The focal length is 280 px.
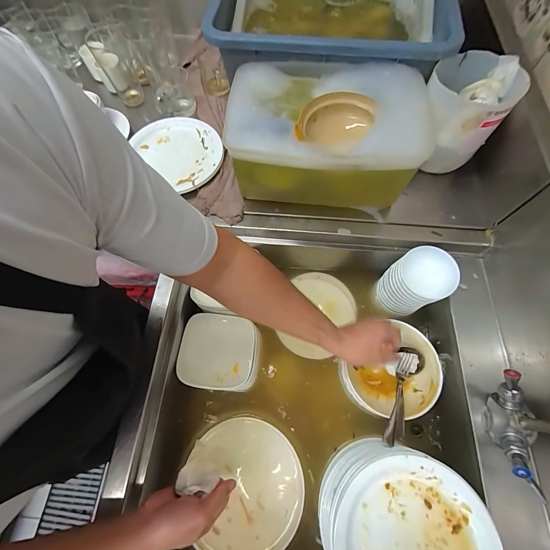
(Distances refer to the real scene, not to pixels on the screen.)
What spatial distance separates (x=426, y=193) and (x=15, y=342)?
0.721m

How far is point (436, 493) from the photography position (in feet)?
1.377

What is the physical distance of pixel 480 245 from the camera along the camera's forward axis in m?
0.565

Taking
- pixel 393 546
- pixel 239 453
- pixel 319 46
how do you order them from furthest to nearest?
pixel 239 453, pixel 319 46, pixel 393 546

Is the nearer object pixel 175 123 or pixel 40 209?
pixel 40 209

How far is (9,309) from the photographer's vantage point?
0.571 ft

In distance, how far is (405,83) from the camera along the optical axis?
52.5cm

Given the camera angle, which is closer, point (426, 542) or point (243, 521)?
point (426, 542)

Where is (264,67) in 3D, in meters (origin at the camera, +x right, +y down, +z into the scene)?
(-0.023, -0.427, 0.569)

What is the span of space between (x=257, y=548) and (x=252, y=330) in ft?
1.255

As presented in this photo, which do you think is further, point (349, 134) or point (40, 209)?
point (349, 134)

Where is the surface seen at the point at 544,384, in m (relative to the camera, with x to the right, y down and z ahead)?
(0.434, 0.176, 0.445)

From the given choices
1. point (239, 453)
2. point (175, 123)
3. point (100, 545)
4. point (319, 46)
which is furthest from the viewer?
point (175, 123)

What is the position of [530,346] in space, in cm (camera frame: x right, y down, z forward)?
(45.6, 12.8, 49.2)

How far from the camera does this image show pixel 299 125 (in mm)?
494

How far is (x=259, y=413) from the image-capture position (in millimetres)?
584

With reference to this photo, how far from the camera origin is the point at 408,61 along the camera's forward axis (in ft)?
1.698

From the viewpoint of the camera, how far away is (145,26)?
2.259 feet

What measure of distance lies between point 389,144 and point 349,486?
63.0 centimetres

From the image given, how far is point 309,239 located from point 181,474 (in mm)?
476

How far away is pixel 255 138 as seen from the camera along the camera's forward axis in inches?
18.82

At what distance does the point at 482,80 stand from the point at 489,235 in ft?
0.996

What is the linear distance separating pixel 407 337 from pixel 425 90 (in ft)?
1.588
